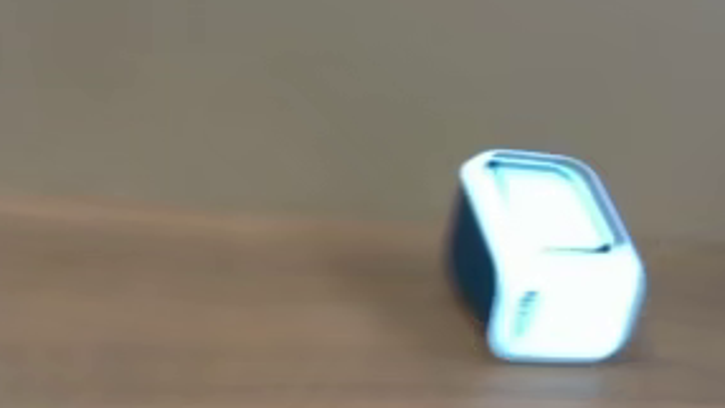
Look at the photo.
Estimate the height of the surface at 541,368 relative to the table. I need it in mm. 0
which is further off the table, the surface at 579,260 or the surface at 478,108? surface at 478,108
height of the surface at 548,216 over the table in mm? 73
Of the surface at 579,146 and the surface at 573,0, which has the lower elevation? surface at 579,146
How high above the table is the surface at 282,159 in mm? 43
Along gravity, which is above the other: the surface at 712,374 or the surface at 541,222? surface at 541,222
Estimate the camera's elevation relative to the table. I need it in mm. 250
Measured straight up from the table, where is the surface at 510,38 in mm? 148
